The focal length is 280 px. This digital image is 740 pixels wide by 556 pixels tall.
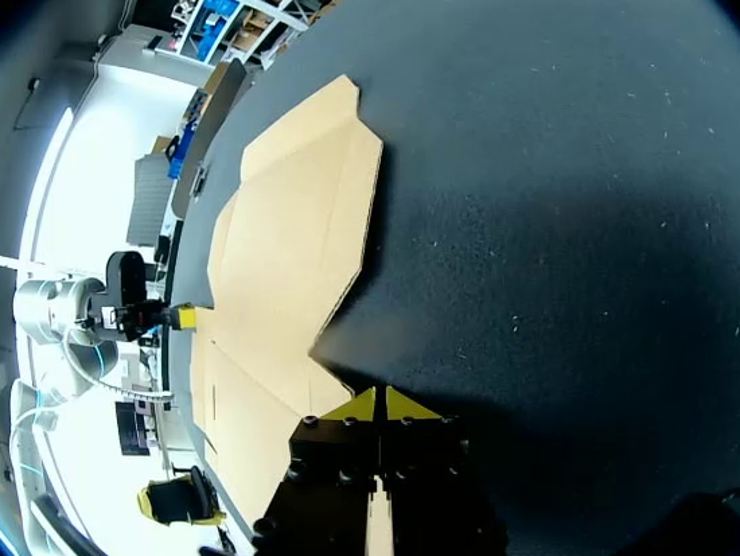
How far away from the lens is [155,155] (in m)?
2.210

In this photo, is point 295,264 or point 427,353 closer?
point 427,353

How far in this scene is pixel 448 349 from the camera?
0.090 m

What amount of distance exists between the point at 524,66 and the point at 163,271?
1557mm

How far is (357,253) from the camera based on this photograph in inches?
4.89

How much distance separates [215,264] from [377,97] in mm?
249

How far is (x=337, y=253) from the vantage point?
5.34 inches

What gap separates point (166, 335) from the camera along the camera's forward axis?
1108 mm

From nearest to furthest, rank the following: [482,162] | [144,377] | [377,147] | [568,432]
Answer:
[568,432] < [482,162] < [377,147] < [144,377]

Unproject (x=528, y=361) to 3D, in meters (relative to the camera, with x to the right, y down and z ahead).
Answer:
(0.045, 0.024, 0.070)

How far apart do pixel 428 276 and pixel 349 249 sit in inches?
1.73

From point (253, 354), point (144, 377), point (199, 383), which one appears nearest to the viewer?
point (253, 354)

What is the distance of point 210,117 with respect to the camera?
1517 mm

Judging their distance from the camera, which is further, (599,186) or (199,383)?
(199,383)

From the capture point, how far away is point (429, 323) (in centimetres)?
9.7

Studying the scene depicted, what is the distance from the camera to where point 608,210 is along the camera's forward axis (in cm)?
5.8

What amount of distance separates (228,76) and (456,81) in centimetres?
232.0

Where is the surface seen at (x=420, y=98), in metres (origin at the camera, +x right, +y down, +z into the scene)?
(0.023, -0.088, 0.117)

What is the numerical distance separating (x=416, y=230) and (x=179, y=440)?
3994mm

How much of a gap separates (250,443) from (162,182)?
10.441ft

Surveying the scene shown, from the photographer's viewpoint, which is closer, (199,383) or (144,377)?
(199,383)

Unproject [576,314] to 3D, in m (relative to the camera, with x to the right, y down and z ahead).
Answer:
(0.057, 0.009, 0.062)

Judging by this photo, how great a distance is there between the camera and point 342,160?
149 millimetres
